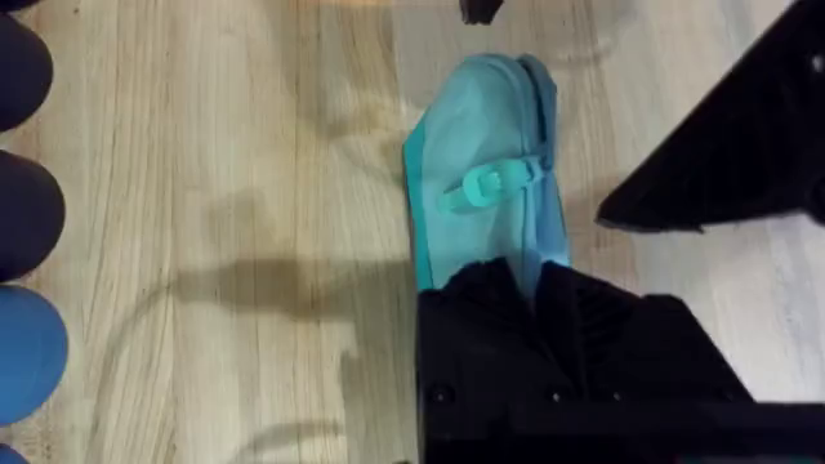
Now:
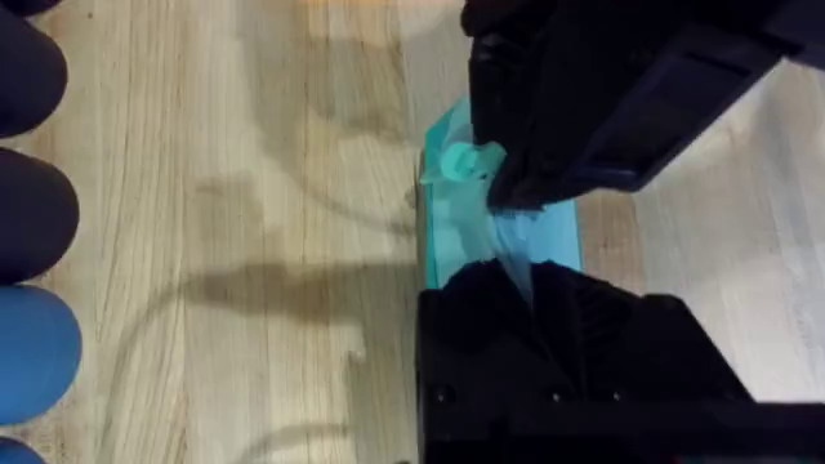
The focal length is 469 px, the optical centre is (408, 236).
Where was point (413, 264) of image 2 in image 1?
[405, 264]
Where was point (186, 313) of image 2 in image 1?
[175, 312]
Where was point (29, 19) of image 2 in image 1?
[12, 14]
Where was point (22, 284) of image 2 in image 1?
[7, 284]
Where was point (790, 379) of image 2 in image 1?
[779, 377]
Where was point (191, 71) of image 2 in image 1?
[180, 68]
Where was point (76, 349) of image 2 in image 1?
[63, 351]
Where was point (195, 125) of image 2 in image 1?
[184, 122]
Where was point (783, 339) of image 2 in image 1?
[772, 337]
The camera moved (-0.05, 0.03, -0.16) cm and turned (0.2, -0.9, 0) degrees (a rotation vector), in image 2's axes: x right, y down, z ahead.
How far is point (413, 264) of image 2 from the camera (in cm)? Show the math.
In image 1: (405, 264)
Lens distortion: small
Corrected for the turn = (405, 264) rotated by (-0.2, 0.9, 0) degrees = (412, 266)
Disparity in y = 266 − 264 = 2 px, too small to triangulate
Depth by eye ≈ 27.8 cm
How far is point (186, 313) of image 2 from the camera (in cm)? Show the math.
In image 1: (175, 312)
Lens distortion: small
Corrected for the turn = (175, 312) rotated by (-0.2, 0.9, 0) degrees = (184, 313)
Disparity in x = 184 − 186 = -2 px, too small to triangulate
Depth by eye ≈ 26.5 cm
